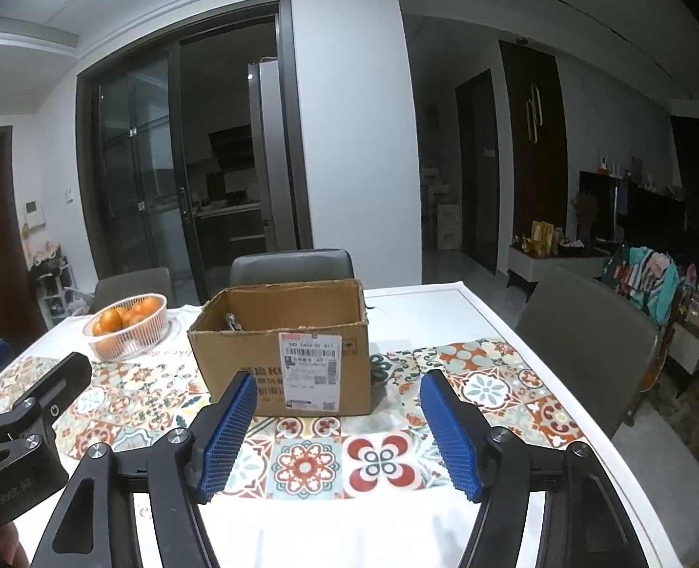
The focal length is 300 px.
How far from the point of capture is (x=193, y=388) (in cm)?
45.3

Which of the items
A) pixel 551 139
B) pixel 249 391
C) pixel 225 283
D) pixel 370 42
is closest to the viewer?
pixel 249 391

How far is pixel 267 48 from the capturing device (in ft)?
7.589

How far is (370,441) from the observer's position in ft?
1.134

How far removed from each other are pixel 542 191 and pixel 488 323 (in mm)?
2333

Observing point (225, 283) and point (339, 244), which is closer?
point (339, 244)

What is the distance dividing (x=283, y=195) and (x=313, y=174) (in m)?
0.250

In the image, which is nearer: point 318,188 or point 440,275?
point 318,188

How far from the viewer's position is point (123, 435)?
32.9cm

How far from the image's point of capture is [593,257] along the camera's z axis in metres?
2.008

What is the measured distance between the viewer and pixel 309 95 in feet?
4.233

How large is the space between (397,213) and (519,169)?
147.7cm

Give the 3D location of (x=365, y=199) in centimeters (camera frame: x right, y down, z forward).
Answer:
(8.5, -42.9, 149.9)

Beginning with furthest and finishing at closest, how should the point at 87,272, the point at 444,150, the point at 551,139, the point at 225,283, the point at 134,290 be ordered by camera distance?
the point at 444,150
the point at 225,283
the point at 551,139
the point at 87,272
the point at 134,290

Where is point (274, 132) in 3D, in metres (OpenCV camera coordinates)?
(-0.412, -0.852, 1.493)

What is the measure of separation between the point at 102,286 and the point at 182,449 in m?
1.088

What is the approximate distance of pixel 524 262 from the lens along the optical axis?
6.975 ft

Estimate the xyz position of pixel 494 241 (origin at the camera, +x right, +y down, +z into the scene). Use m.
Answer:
(1.468, -0.438, 2.787)

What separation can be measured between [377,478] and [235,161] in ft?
12.346

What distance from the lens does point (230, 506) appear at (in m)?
0.250

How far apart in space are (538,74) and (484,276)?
6.826ft

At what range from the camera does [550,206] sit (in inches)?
88.57

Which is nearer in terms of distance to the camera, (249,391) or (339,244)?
(249,391)
